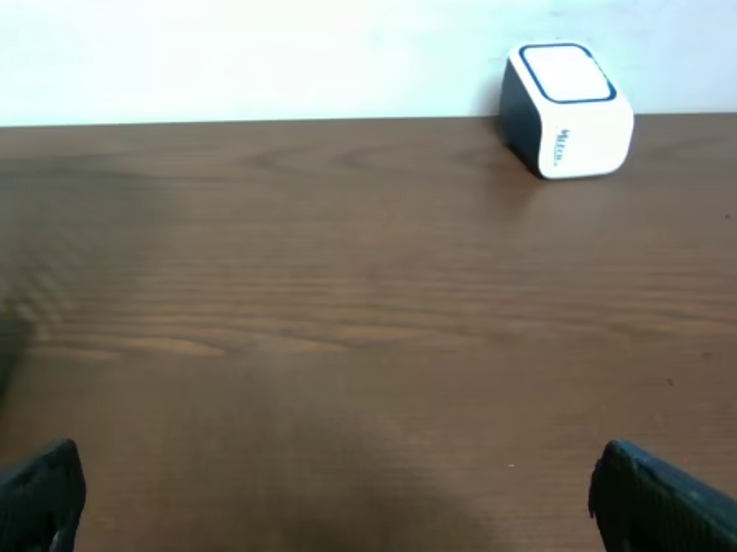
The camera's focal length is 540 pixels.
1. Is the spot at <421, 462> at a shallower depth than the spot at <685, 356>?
Yes
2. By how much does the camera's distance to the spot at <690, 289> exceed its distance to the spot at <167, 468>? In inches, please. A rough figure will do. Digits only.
5
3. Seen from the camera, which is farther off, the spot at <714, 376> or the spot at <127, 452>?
spot at <714, 376>
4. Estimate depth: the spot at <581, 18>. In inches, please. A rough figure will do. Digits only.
22
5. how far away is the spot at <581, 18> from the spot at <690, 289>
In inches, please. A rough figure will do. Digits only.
13
